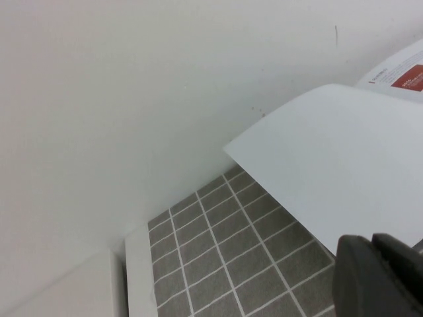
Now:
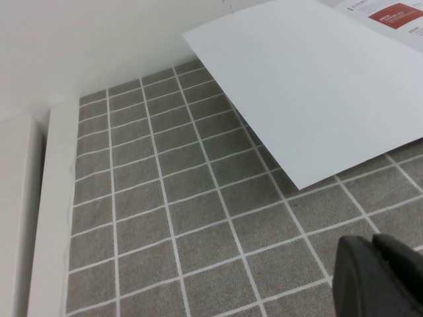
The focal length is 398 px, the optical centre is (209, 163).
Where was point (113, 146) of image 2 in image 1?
[184, 264]
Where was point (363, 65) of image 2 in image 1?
[396, 137]
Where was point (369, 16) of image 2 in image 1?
[392, 85]
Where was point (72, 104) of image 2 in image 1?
[142, 229]
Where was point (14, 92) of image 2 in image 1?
[92, 232]
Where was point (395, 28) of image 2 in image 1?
[419, 90]
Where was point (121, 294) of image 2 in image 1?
out of view
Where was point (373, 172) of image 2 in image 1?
out of view
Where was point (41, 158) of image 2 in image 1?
[124, 288]
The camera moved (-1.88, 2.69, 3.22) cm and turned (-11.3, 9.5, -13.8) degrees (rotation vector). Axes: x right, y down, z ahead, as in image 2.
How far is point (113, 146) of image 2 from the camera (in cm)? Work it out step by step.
In image 1: (184, 264)
Lens distortion: small
Corrected for the turn = (184, 264) rotated by (11.3, -9.5, 13.8) degrees = (104, 169)
Disparity in y = 169 − 146 = 23 px
Pixels from centre = 169 − 163 = 6 px
Depth = (focal length × move down − pixels from centre × move ahead) / disparity = (398 × 2.69 − 6 × 3.22) / 23 = (1070.62 − 19.32) / 23 = 1051.3 / 23 = 45.7 cm
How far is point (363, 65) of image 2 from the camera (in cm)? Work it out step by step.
In image 1: (396, 137)
Lens distortion: small
Corrected for the turn = (396, 137) rotated by (11.3, -9.5, 13.8) degrees = (334, 97)
Disparity in y = 97 − 65 = 32 px
Pixels from centre = 97 − 163 = -66 px
Depth = (focal length × move down − pixels from centre × move ahead) / disparity = (398 × 2.69 − (-66) × 3.22) / 32 = (1070.62 − (-212.52)) / 32 = 1283.14 / 32 = 40.1 cm
